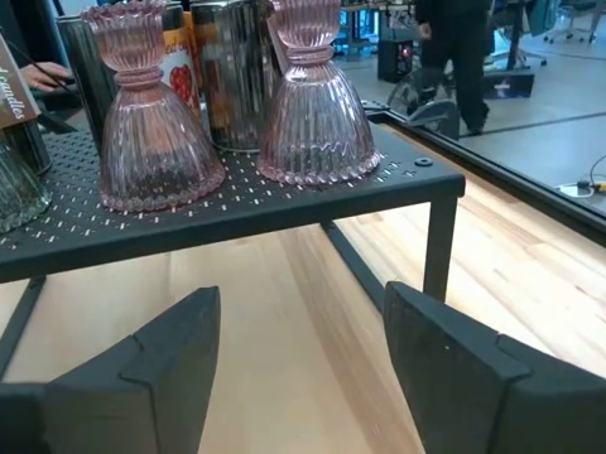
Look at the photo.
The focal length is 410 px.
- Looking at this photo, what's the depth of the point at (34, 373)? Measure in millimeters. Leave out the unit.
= 281
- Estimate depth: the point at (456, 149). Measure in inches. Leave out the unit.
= 23.1
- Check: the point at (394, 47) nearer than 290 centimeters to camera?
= Nope
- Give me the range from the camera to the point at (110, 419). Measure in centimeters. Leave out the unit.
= 4.6
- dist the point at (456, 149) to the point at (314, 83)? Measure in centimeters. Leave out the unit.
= 43.0
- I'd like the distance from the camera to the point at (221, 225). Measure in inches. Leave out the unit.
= 7.5
